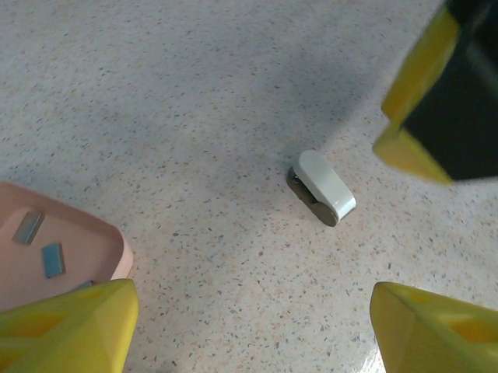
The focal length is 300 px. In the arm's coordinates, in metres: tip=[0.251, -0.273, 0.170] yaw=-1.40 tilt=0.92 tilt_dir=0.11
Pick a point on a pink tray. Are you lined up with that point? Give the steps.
Pink tray: pixel (97, 254)
Spot straight below the gripper: (236, 316)
Offset right in the image ≈ -0.115 m
Offset up in the image ≈ 0.045 m
Image right, in the arm's axes = (cos(yaw), sin(yaw)) = (cos(-1.40), sin(-1.40)) = (0.170, -0.985)
Image up, in the arm's axes = (-sin(yaw), cos(yaw)) = (0.985, 0.170)
Move = offset right · image right + offset up · image up = -0.115 · (0.170, -0.985) + 0.045 · (0.985, 0.170) = (0.025, 0.121) m
Target = tip + move = (0.251, -0.273) + (0.025, 0.121) = (0.276, -0.152) m
Length of the move = √(0.025² + 0.121²) = 0.124 m
Lined up (within 0.02 m)? 0.124 ≥ 0.02, so no
